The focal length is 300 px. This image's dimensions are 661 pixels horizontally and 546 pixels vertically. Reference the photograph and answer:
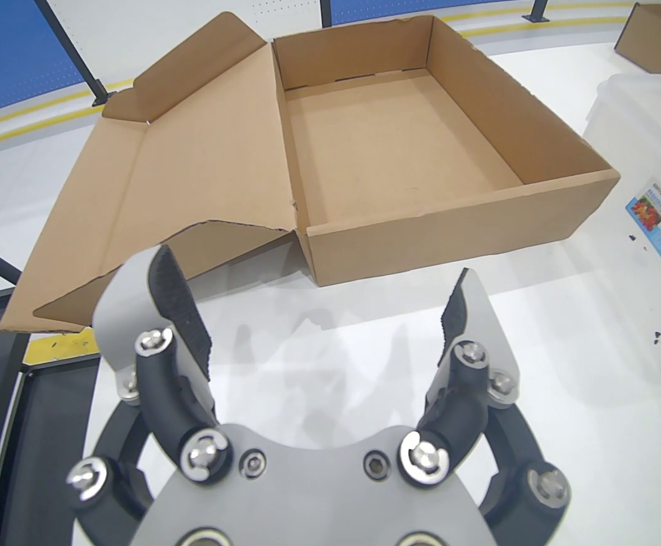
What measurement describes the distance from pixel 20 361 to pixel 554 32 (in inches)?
105.14

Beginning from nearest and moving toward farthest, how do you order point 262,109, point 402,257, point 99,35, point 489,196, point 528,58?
point 489,196, point 402,257, point 262,109, point 528,58, point 99,35

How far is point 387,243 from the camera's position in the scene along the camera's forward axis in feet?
0.69

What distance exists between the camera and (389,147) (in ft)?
1.06

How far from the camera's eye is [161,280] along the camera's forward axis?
0.09 metres

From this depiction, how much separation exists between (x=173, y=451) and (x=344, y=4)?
6.941ft

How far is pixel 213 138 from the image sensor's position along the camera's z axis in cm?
28.0

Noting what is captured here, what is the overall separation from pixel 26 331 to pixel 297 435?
0.745 feet

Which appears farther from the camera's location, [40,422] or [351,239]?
[40,422]

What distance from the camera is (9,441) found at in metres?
0.47

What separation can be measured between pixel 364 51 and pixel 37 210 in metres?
1.43

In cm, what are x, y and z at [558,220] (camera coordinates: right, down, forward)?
(16.6, -3.8, 22.7)

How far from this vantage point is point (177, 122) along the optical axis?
0.34m

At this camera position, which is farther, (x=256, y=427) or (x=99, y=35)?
(x=99, y=35)

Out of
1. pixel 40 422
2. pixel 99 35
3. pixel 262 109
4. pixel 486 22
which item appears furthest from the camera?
pixel 486 22

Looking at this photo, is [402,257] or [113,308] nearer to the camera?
[113,308]

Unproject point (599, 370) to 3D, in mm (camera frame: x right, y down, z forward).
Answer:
(176, 64, 204)

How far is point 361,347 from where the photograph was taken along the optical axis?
0.22 metres

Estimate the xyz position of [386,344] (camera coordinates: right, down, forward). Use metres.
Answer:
(0.039, 0.051, 0.221)

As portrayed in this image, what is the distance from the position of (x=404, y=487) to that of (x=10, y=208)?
1.76 meters

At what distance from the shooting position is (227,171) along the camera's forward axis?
0.801ft

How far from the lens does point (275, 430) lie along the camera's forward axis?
0.20 meters

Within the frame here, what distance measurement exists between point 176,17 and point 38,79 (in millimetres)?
890
